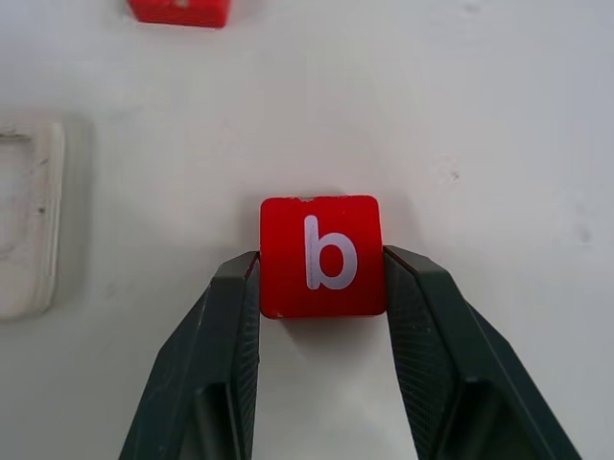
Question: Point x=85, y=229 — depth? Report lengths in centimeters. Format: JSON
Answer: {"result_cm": 10.7}

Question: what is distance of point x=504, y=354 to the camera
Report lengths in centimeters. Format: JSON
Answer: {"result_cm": 6.3}

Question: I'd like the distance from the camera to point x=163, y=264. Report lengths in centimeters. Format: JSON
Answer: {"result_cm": 10.9}

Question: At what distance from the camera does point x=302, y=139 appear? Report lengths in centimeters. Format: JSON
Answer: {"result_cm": 12.1}

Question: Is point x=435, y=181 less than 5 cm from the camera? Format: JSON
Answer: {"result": false}

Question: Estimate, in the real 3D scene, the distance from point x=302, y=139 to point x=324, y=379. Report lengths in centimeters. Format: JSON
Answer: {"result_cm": 7.2}

